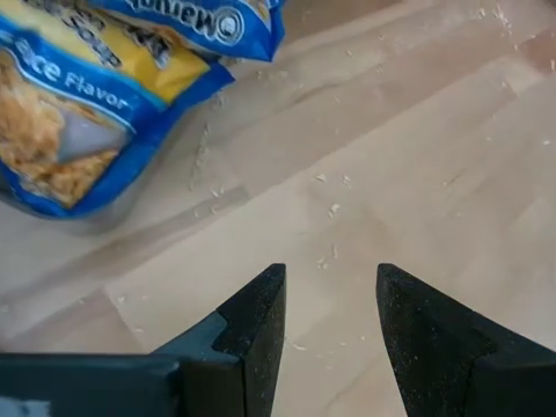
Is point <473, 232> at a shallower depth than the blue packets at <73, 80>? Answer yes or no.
no
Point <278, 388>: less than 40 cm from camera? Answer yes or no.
yes
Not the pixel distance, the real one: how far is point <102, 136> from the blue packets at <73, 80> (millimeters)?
Around 27 mm.
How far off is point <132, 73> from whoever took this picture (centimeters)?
19.1 cm.
